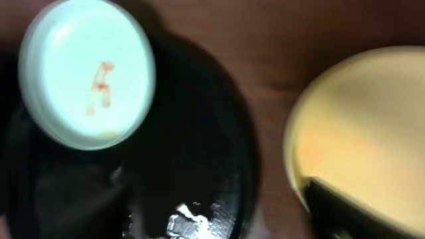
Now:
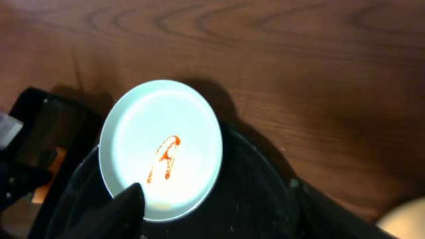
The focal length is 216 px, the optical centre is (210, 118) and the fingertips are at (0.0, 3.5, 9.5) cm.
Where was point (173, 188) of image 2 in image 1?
[114, 116]
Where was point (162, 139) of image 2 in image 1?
[96, 65]
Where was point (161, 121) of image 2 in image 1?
[89, 46]
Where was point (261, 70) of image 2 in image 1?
out of view
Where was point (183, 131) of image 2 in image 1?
[113, 56]
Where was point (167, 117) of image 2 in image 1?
[94, 40]
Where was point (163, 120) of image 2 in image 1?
[91, 45]
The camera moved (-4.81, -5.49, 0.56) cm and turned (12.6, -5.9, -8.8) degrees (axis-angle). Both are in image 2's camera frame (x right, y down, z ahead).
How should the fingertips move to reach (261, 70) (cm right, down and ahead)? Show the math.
Same point in image 1: out of view, so can't triangulate
Estimated depth ≈ 31.2 cm
Right of the camera = (x - centre x) · depth / focal length = (261 - 210) · 31.2 / 216 = 7.4 cm
Down from the camera = (y - centre y) · depth / focal length = (70 - 118) · 31.2 / 216 = -6.9 cm
From the fingertips = (right, down, depth) - fingertips = (7.4, -6.9, 31.2) - (0.0, 3.5, 9.5) = (7.4, -10.4, 21.7) cm
Between the fingers? no
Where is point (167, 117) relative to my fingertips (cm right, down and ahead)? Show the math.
Same point in image 1: (94, 40)
Lens distortion: small
Corrected for the turn = (94, 40) rotated by (-12.6, 5.9, 8.8) degrees = (135, 79)
Shift in y = 79 - 117 = -38 px
Pixels from centre = 79 - 118 = -39 px
Depth = (focal length · move down - pixels from centre · move ahead) / shift = (216 · (-5.49) - (-39) · 0.56) / (-38) = (-1185.84 - (-21.84)) / (-38) = -1164 / (-38) = 30.6 cm
Right of the camera = (x - centre x) · depth / focal length = (167 - 210) · 30.6 / 216 = -6.1 cm
Down from the camera = (y - centre y) · depth / focal length = (117 - 118) · 30.6 / 216 = -0.1 cm
From the fingertips = (right, down, depth) - fingertips = (-6.1, -0.1, 30.6) - (0.0, 3.5, 9.5) = (-6.1, -3.6, 21.1) cm
Between the fingers? no
